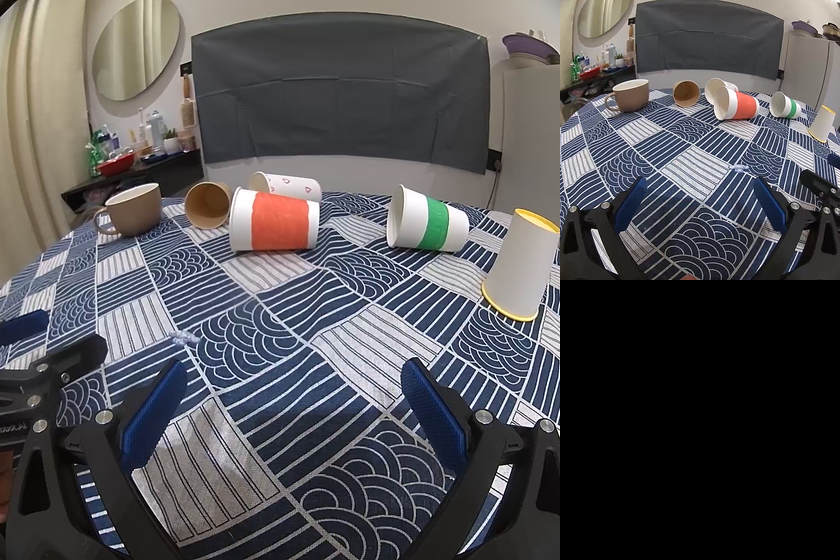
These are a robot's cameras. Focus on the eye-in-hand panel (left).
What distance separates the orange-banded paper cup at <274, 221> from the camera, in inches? About 10.3in.
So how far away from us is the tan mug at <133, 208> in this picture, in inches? About 14.0in.
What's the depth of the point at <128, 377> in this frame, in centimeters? About 16.4cm.
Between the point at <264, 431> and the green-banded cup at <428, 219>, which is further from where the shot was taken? The green-banded cup at <428, 219>.
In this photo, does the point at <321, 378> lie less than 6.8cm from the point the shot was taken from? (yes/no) No.
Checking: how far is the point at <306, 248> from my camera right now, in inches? About 11.3in.
